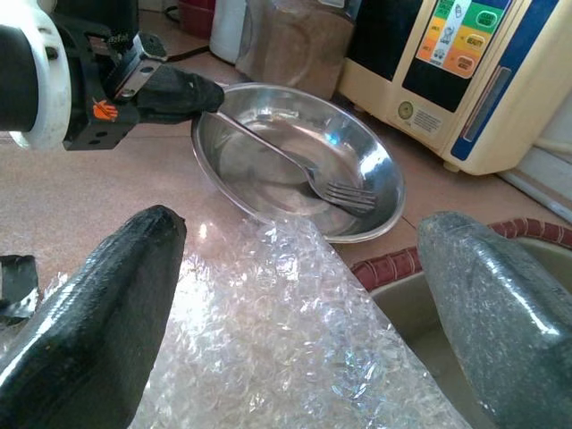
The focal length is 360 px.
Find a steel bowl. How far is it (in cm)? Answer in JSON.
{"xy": [297, 121], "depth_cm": 32.4}
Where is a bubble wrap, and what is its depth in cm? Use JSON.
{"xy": [277, 341], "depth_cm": 14.1}
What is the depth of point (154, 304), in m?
0.075
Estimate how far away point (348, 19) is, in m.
0.414
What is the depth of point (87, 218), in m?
0.220
